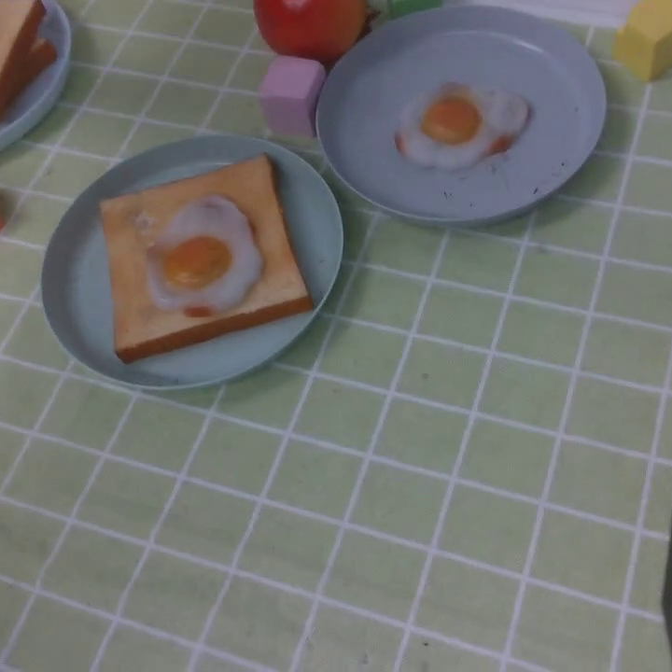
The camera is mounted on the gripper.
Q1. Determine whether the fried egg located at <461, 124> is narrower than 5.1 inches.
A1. yes

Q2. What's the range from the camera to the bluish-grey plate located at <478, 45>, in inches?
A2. about 23.5 inches

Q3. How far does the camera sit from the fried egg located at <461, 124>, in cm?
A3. about 55.2 centimetres

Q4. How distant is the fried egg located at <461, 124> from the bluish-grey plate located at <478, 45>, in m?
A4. about 0.083 metres

